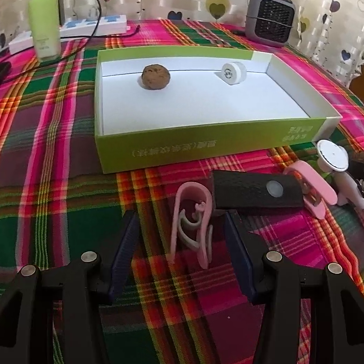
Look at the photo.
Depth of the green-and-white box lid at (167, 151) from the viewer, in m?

It's 0.143 m away.

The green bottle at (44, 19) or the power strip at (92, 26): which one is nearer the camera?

The green bottle is closest.

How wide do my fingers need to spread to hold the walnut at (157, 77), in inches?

I'd say 1.2 in.

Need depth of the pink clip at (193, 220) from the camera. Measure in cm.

12.3 cm or so.

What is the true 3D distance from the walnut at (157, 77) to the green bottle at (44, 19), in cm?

Roughly 21.0 cm in a straight line.

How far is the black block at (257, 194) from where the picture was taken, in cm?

Approximately 12.3 cm.

